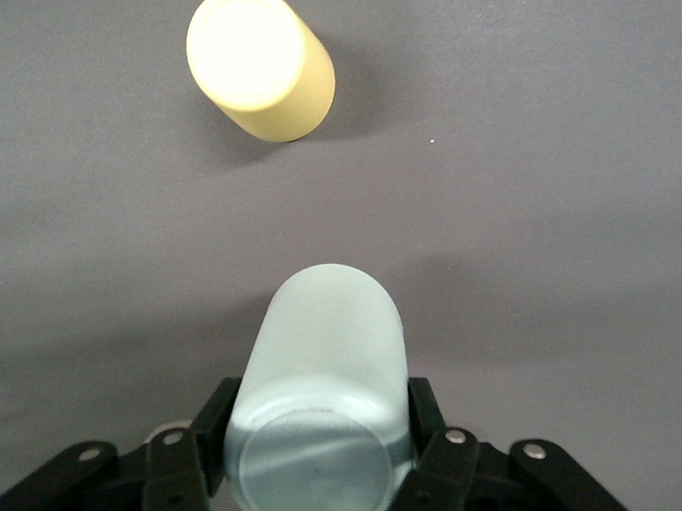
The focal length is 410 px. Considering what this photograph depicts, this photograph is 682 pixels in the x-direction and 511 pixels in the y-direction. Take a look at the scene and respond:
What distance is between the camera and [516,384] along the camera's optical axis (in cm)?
31.6

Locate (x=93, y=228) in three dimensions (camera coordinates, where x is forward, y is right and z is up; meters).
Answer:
(0.293, -0.179, 0.021)

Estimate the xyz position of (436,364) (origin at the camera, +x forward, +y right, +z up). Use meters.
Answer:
(0.313, 0.070, -0.082)

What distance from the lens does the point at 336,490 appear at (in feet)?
0.391

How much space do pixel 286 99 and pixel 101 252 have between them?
0.189 meters

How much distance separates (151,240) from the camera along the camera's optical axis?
0.966 feet

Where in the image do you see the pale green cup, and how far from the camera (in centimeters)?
(320,404), 11.2 centimeters

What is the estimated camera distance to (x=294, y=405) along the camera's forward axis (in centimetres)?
11.3

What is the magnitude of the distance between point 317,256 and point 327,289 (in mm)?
124

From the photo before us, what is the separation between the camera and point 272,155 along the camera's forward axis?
0.282 m

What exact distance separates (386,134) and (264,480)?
224mm

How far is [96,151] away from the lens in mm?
282

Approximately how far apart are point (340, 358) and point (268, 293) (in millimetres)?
184

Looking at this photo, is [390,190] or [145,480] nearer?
[145,480]

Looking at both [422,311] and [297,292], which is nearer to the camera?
[297,292]

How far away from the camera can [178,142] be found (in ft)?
0.921

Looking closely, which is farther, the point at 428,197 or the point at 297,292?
the point at 428,197

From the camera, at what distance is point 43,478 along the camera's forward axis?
0.097 metres
